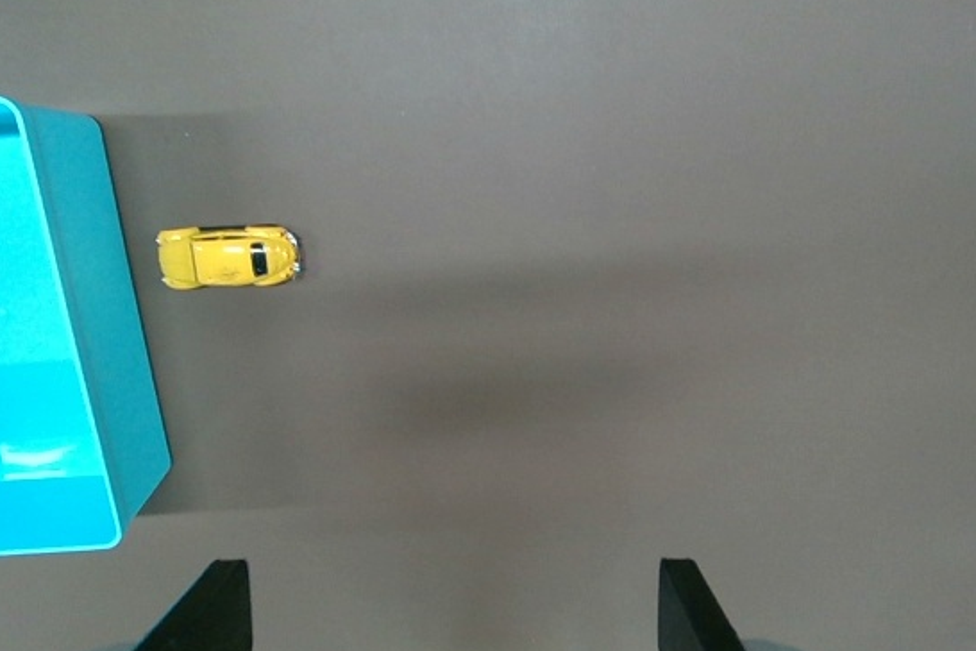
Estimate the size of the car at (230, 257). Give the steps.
Physical span ≈ 11.1 cm
Edge pixels: (158, 260), (301, 256)
Apparent span = √((301 − 158)² + (260 − 256)²) = 143 px
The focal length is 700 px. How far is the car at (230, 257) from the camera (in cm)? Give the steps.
Depth = focal length × physical span / apparent span = 700 × 11.1 / 143 = 54.3 cm
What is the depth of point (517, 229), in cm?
54.5
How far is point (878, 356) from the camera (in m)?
0.569
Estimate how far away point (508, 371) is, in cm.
57.6
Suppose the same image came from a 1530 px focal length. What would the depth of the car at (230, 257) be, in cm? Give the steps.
Depth = focal length × physical span / apparent span = 1530 × 11.1 / 143 = 118.8 cm
